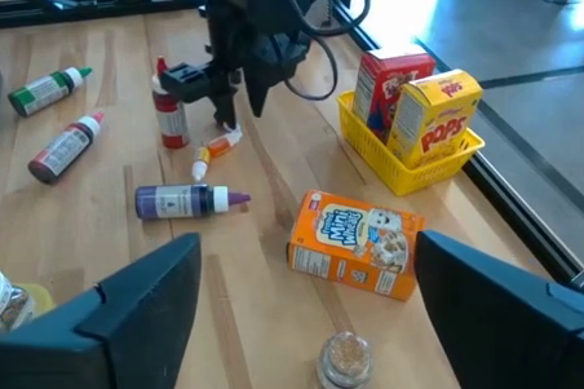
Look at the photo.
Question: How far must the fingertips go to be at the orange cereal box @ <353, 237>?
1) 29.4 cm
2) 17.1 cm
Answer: 1)

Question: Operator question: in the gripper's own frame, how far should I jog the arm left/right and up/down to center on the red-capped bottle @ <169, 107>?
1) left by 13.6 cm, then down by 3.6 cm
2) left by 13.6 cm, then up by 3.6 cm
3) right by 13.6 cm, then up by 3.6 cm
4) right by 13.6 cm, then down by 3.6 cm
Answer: 1)

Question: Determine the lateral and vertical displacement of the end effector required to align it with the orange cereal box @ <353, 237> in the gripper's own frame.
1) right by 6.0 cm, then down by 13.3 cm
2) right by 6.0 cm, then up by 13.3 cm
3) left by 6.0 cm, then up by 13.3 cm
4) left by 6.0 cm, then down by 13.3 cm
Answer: 1)

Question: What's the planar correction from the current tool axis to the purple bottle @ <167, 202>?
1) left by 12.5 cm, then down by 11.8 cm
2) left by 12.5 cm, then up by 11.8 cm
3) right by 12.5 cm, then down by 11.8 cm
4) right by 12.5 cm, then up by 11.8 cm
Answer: 1)

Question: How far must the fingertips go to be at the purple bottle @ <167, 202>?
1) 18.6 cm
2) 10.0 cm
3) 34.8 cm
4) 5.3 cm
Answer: 3)

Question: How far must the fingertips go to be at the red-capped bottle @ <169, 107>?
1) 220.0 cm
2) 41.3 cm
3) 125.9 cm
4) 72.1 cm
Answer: 2)

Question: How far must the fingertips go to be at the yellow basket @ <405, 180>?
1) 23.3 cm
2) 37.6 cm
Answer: 2)

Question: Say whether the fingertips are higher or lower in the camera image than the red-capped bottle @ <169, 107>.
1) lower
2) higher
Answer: 1)

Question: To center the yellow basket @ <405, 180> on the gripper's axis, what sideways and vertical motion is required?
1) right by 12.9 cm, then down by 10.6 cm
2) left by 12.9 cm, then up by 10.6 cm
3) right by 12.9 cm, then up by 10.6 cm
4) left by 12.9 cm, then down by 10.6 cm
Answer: 1)

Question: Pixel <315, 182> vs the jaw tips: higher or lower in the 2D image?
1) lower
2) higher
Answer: 2)

